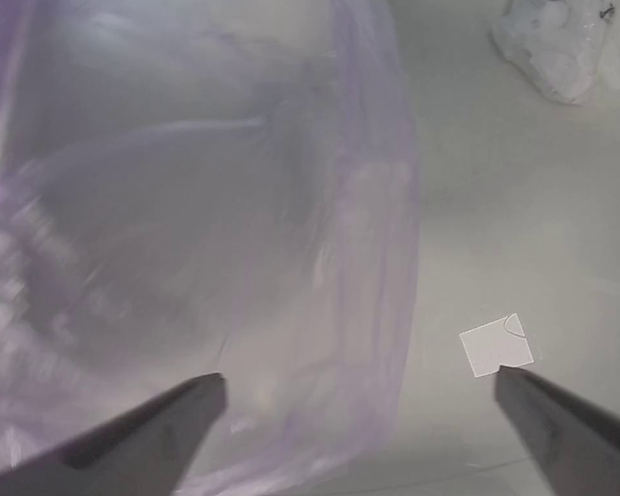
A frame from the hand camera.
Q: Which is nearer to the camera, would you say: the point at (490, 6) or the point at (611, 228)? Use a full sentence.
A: Comparing the point at (490, 6) and the point at (611, 228), the smaller distance from the camera belongs to the point at (611, 228).
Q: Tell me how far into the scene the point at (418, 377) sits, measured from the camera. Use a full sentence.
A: Along the camera's viewing axis, the point at (418, 377) is 24.3 cm out.
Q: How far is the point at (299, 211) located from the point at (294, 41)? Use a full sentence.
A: Between the point at (299, 211) and the point at (294, 41), the distance is 14.9 cm.
